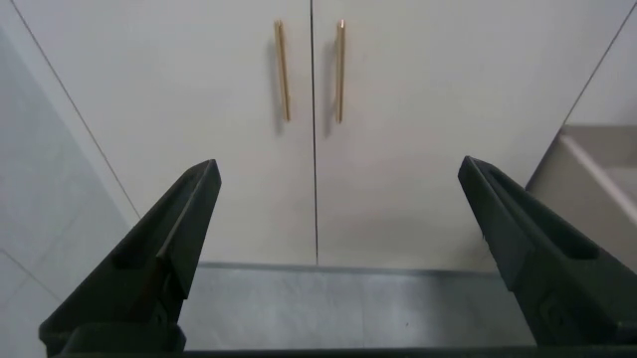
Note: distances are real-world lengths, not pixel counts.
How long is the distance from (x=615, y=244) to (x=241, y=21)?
58.5 cm

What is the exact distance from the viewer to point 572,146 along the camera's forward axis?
52.3 cm

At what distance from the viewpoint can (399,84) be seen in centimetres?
47.4

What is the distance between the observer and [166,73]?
480mm

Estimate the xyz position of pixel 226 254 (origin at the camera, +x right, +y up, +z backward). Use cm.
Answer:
(-22.4, -17.3, -80.3)

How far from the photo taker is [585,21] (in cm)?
40.3

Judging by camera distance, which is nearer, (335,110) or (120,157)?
(335,110)

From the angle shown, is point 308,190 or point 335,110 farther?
point 308,190

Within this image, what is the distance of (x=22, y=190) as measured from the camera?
494mm

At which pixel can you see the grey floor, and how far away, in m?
(328, 292), 0.874 m

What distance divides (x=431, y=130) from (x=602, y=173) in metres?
0.252

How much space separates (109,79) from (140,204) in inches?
11.49

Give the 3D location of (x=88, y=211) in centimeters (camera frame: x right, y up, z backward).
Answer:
(-44.3, -5.2, -62.0)

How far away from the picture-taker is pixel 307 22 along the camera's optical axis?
16.54 inches

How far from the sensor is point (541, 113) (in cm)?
49.9

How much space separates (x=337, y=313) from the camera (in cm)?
83.6

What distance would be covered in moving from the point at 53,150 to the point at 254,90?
1.202 ft

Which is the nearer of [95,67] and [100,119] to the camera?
[95,67]
